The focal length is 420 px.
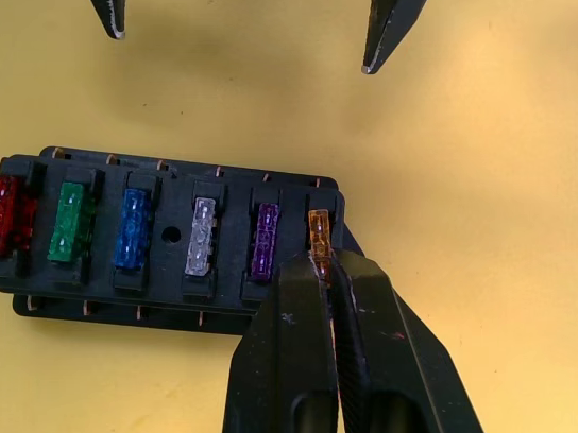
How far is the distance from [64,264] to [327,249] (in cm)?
6.2

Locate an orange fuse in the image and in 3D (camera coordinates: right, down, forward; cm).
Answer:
(319, 232), at (0.7, 0.4, 10.3)

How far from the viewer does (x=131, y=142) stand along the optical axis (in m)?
0.130

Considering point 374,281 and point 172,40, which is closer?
point 374,281

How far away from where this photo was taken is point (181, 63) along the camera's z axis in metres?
0.136

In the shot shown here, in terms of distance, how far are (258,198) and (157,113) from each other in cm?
5.3

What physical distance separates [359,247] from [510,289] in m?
0.054

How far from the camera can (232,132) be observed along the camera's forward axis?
135 mm

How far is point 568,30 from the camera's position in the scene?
0.152 m

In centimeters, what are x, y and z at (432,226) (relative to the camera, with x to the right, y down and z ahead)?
(4.7, 0.3, 13.5)

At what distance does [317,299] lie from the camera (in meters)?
0.075

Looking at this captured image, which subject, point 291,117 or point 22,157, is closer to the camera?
point 22,157

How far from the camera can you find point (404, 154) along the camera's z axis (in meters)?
0.138

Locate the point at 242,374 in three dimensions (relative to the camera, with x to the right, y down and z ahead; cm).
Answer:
(-0.7, 2.4, 6.1)

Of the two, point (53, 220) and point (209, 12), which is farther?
point (209, 12)

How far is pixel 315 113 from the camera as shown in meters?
0.138

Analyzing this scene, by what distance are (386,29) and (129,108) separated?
0.081m

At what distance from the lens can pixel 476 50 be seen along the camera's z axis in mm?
146
